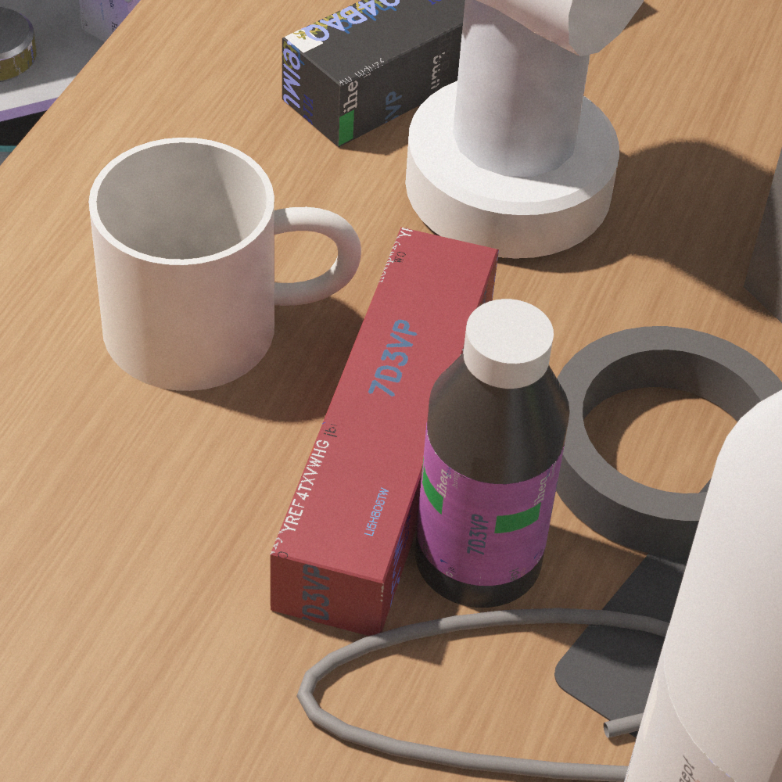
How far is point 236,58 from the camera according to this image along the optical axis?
3.037 ft

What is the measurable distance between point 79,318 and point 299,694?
0.22 metres

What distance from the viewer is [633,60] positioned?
93.9cm

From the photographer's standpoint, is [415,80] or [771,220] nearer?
[771,220]

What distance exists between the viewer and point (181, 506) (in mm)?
742

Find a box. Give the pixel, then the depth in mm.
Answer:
[378,439], 720 mm

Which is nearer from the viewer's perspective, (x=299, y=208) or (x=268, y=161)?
(x=299, y=208)

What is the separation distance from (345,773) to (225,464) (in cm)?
14.9

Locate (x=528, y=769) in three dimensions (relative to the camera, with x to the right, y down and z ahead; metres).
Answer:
(0.049, 0.136, 0.665)

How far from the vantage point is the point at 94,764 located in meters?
0.67

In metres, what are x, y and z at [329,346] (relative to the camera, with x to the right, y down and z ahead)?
(-0.027, -0.019, 0.802)

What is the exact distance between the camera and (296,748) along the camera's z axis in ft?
2.21

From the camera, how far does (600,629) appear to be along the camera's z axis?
2.333 ft

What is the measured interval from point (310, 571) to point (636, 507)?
0.434 feet

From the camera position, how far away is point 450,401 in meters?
0.65

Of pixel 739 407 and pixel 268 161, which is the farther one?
pixel 268 161

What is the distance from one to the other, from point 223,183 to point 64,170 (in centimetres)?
11.7

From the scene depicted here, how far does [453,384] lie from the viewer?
649 millimetres
